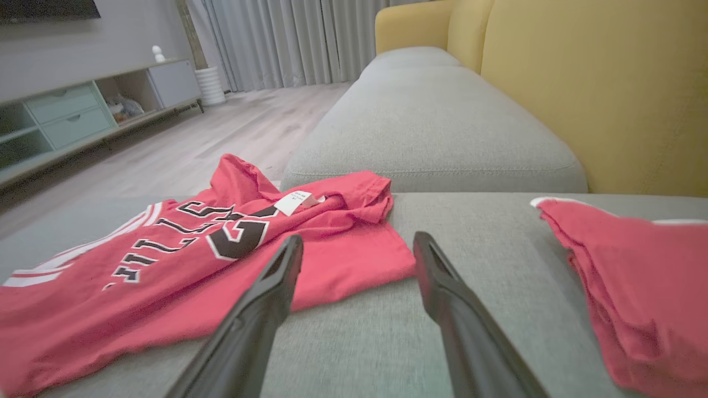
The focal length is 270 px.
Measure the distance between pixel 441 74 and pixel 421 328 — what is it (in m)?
1.090

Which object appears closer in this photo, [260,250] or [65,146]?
[260,250]

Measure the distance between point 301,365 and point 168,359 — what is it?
8.9cm

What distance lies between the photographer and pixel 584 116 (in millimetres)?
487

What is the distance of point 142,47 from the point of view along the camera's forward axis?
7.657 ft

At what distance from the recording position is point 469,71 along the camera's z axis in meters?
1.099

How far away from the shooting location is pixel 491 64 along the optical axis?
1081 mm

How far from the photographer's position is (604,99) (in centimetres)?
43.7

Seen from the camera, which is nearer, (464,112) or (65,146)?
(464,112)

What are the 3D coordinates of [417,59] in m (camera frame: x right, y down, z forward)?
(0.343, -0.886, 1.480)

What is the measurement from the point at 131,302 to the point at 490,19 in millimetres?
1470

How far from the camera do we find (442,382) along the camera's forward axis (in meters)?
0.145

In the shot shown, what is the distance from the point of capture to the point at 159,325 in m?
0.188

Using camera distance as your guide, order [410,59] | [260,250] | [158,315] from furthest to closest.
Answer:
[410,59] → [260,250] → [158,315]

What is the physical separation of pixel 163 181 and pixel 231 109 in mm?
1545

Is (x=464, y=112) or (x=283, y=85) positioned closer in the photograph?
(x=464, y=112)

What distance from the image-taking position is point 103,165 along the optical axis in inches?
68.15

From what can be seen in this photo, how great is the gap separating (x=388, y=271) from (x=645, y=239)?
0.555 feet

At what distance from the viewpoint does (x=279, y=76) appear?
10.943 ft

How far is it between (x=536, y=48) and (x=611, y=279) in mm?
781

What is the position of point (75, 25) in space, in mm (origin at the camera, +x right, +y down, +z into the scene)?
(-2001, -1410, 1813)

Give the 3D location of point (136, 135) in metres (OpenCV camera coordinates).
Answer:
(-1.844, -0.735, 2.258)

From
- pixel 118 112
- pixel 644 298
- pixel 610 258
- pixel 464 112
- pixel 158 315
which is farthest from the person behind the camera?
pixel 118 112
